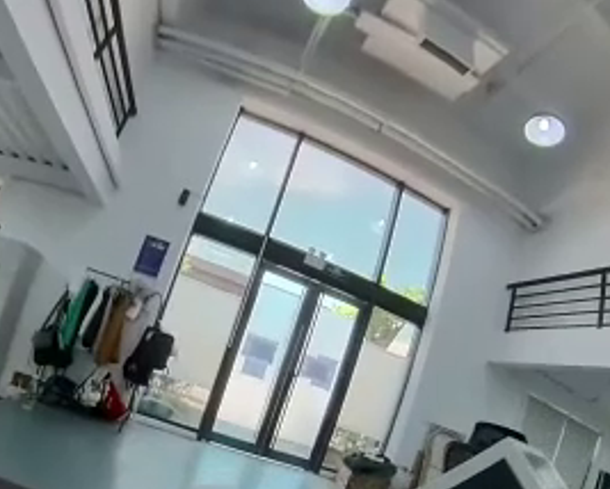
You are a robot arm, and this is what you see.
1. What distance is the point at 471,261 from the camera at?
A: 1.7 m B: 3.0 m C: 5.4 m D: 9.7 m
C: 5.4 m
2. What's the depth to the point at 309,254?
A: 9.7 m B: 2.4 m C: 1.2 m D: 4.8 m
D: 4.8 m
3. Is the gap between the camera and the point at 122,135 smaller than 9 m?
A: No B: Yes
B: Yes
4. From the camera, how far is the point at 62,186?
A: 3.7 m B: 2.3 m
A: 3.7 m
